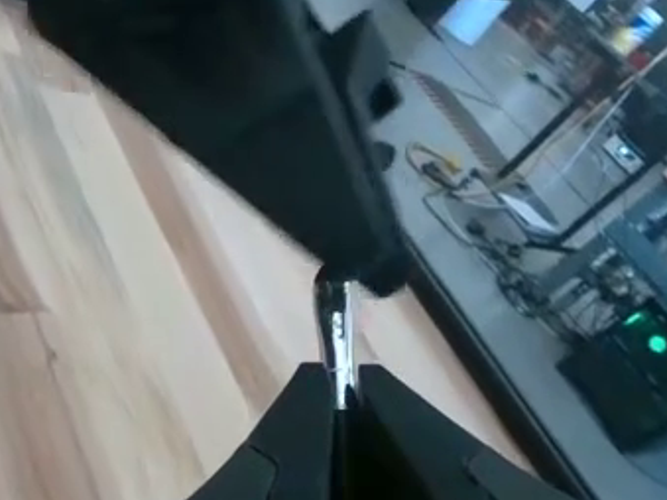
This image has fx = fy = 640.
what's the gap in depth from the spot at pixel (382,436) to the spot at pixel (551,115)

roughly 3.79 m

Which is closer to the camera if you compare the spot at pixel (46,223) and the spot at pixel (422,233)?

the spot at pixel (46,223)

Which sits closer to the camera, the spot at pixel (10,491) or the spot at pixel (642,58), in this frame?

the spot at pixel (10,491)

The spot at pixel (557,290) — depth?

roughly 3.31 m

